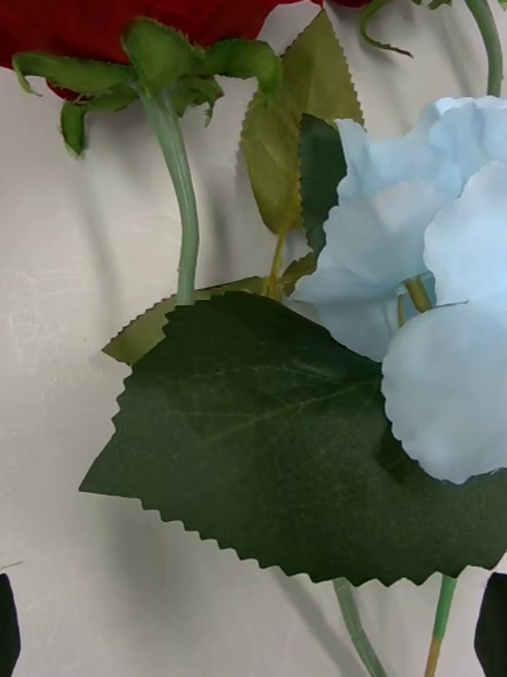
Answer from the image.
How far away from the viewer does the big serrated green leaf at (293, 440) sit in inches?
4.2
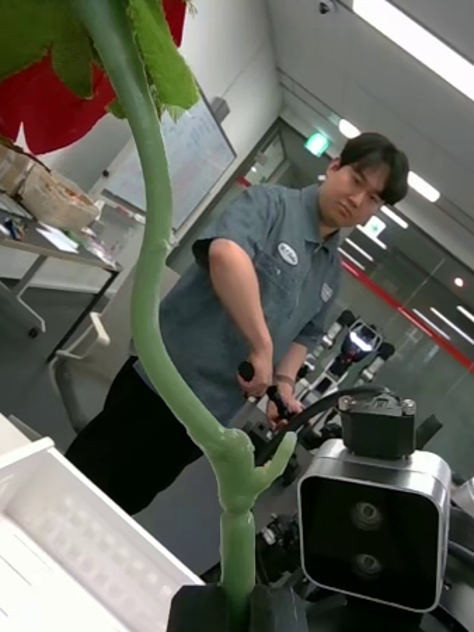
How far away from the viewer does the spot at pixel (466, 257) sit in inches?
226.7
